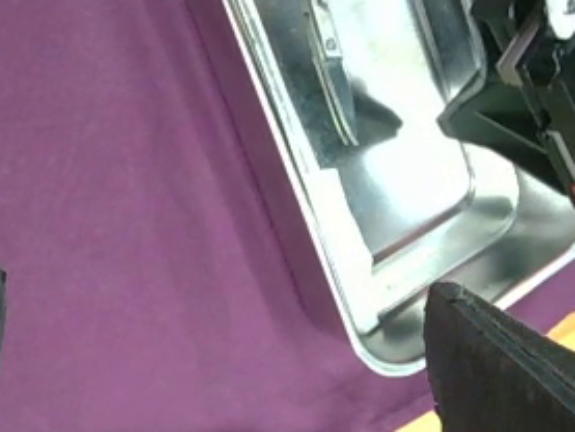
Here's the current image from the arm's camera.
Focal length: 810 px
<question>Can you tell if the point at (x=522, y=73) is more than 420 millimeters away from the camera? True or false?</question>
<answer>False.</answer>
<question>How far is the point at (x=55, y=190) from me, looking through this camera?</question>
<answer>315 millimeters.</answer>
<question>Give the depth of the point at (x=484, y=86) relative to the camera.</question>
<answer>327 millimeters.</answer>
